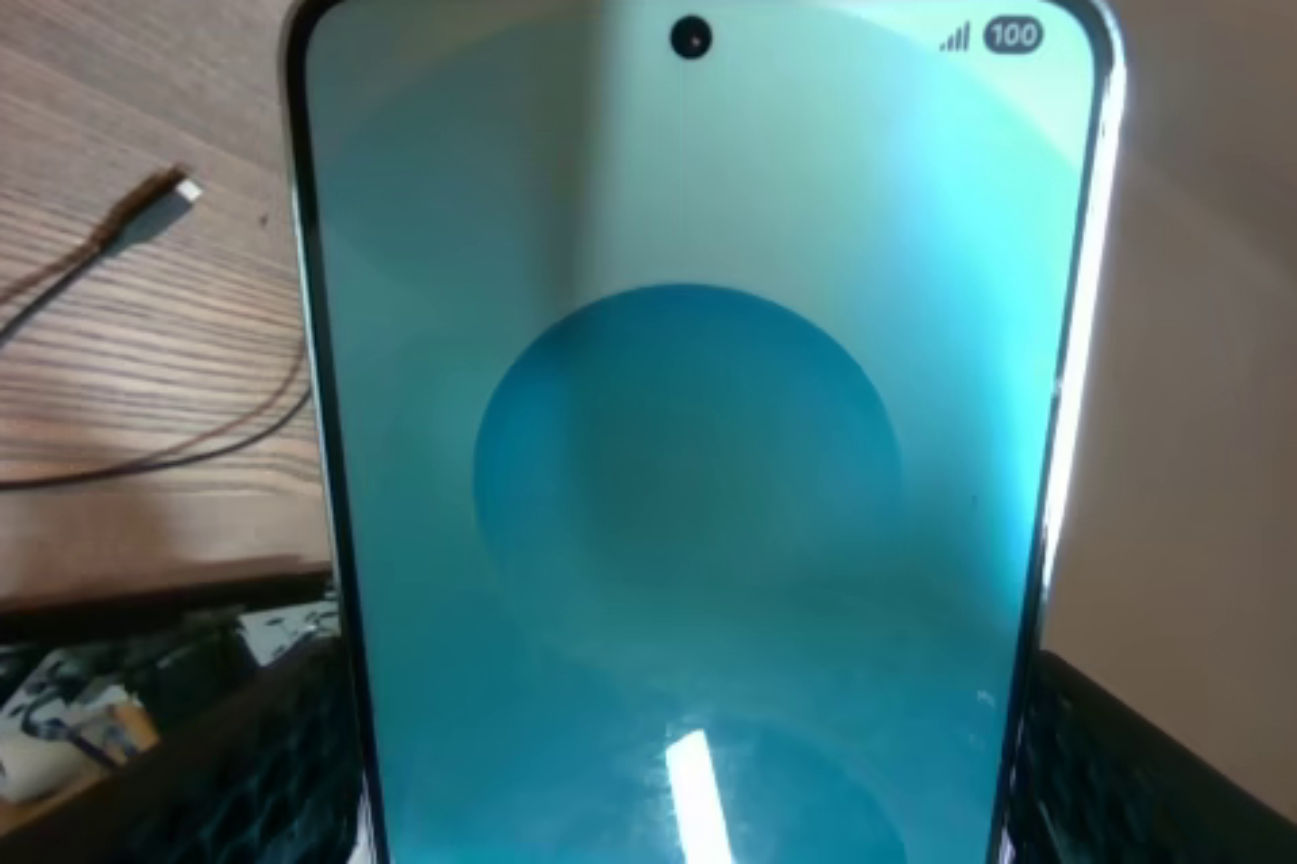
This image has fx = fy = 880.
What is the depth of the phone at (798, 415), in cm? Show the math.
True size ≈ 7.1 cm
Endpoints: (320, 415), (1076, 415)
Apparent size = 1076 - 320 = 756 px
Depth = focal length * true size / apparent size = 880 * 7.1 / 756 = 8.3 cm
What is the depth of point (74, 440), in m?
0.374
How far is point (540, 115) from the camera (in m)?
0.074
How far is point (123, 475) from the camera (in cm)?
41.1
